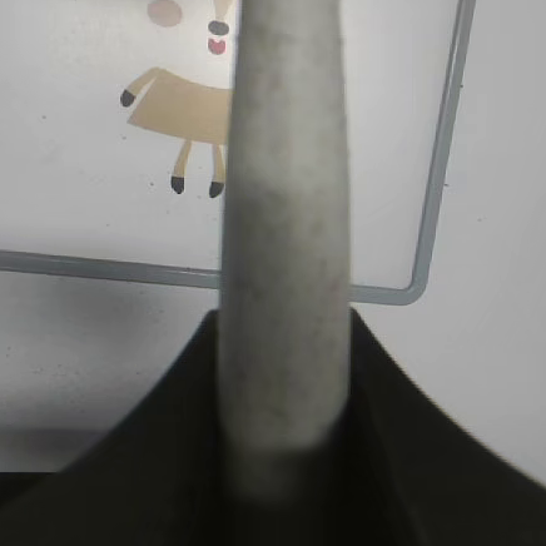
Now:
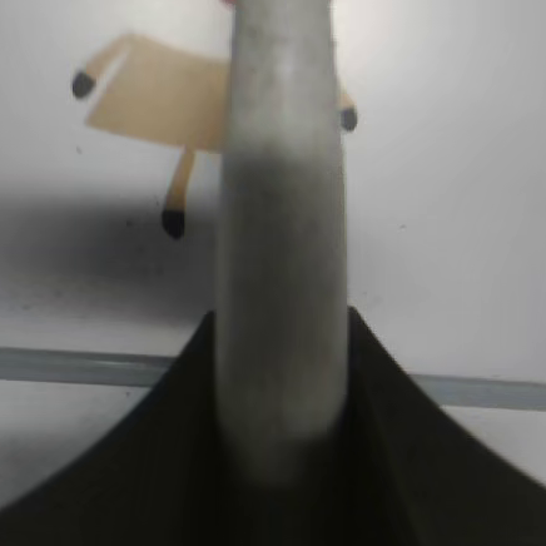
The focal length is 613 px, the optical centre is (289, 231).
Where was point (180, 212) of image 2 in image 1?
[182, 177]
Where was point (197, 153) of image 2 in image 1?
[194, 143]
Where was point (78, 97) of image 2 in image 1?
[124, 106]
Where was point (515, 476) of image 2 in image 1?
on the gripper
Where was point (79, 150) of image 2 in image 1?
[123, 137]
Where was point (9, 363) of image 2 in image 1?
[73, 267]
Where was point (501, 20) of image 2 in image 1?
[371, 74]
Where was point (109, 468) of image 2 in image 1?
on the gripper
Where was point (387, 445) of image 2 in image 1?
on the gripper
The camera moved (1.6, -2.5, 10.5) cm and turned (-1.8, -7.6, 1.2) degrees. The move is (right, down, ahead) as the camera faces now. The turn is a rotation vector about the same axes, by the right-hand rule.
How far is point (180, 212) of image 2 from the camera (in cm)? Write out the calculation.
In image 1: (182, 177)
Lens distortion: small
Without the rotation = (182, 177) rotated by (1.8, 7.6, -1.2) degrees = (263, 160)
Parallax in x = 263 - 180 = 83 px
Pixels from centre = 263 - 289 = -26 px
Depth = (focal length · move right - pixels from centre · move ahead) / parallax = (613 · 1.6 - (-26) · 10.5) / 83 = (980.8 - (-273)) / 83 = 1253.8 / 83 = 15.1 cm
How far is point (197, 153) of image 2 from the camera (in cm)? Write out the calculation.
In image 1: (194, 143)
Lens distortion: small
Without the rotation = (194, 143) rotated by (1.8, 7.6, -1.2) degrees = (274, 126)
Parallax in x = 274 - 197 = 77 px
Pixels from centre = 274 - 289 = -15 px
Depth = (focal length · move right - pixels from centre · move ahead) / parallax = (613 · 1.6 - (-15) · 10.5) / 77 = (980.8 - (-157.5)) / 77 = 1138.3 / 77 = 14.8 cm
